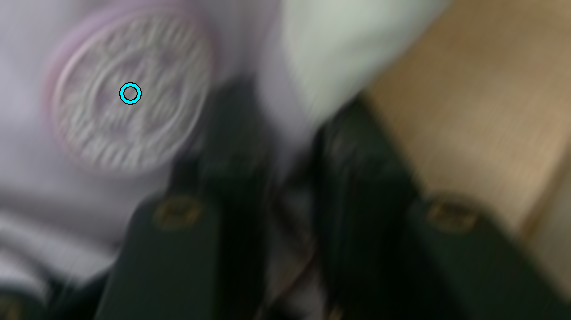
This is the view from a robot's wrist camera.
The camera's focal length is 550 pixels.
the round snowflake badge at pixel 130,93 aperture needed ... 1 inch.
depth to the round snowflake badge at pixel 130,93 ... 3 inches.
